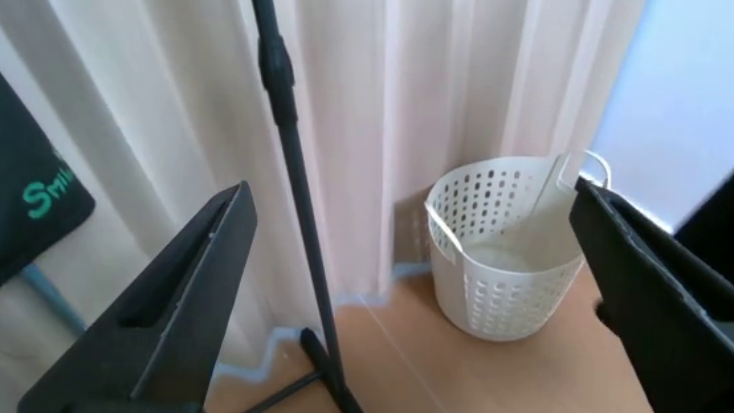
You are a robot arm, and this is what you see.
- Can you tell if the spot at (612, 134) is closer to the camera than the spot at (126, 58)?
- Nope
- Find the depth of the spot at (32, 133).
- About 489mm.
- Now determine: the spot at (341, 260) or the spot at (342, 27), which is farther from the camera?
- It's the spot at (341, 260).
- Is the separation between the spot at (451, 121) and the camera under 2000mm?
- Yep
